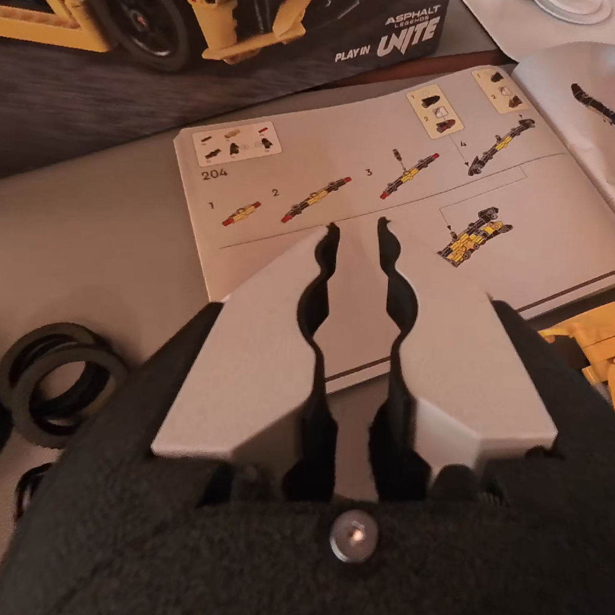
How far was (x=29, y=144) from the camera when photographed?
240 millimetres

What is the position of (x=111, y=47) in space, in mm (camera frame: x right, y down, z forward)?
(-102, -139, 211)

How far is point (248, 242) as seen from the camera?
0.772 feet

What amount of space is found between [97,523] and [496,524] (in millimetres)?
54

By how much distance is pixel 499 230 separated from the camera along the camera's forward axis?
230 millimetres

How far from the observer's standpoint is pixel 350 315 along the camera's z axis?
0.218 metres

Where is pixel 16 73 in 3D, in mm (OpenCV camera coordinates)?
(-142, -118, 207)

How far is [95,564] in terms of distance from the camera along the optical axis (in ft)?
0.194

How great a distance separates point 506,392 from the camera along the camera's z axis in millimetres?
70

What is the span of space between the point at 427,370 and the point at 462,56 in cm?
34.5

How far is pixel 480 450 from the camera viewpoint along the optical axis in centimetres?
6.3

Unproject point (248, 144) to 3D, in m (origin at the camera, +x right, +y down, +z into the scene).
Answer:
(-0.037, -0.110, 0.261)

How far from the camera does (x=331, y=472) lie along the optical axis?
0.197m

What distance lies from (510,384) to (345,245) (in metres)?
0.172

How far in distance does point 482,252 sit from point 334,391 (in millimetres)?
122

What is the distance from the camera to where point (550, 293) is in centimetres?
21.6
